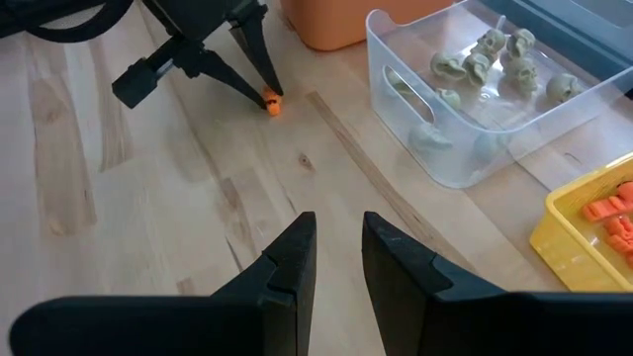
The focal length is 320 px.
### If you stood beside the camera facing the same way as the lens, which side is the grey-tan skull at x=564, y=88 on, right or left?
Right

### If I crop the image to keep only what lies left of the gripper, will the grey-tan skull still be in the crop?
No

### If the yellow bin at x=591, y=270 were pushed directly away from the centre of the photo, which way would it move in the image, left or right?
Right

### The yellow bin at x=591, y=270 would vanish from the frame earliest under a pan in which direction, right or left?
Left

